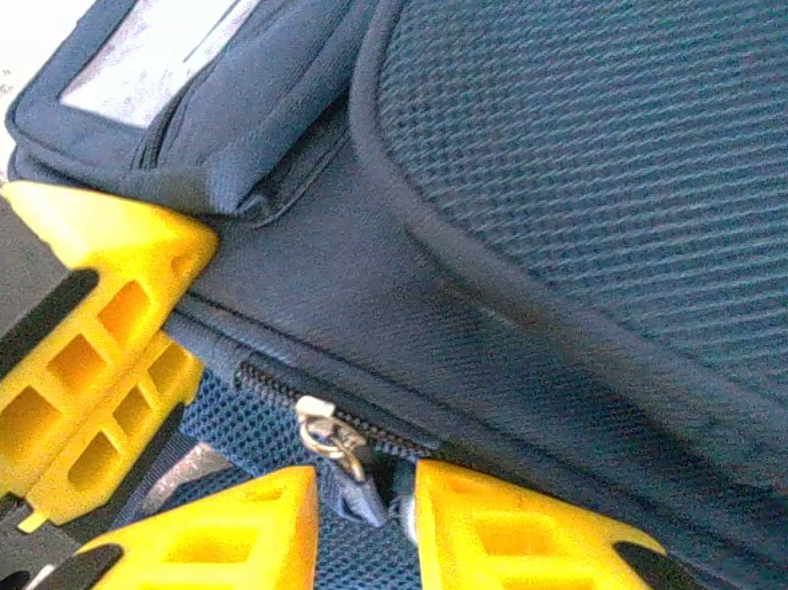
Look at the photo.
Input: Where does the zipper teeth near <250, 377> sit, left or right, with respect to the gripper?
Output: Left.
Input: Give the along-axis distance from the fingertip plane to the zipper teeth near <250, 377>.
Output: About 0.010 m.
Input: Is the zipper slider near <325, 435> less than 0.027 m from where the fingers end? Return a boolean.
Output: True
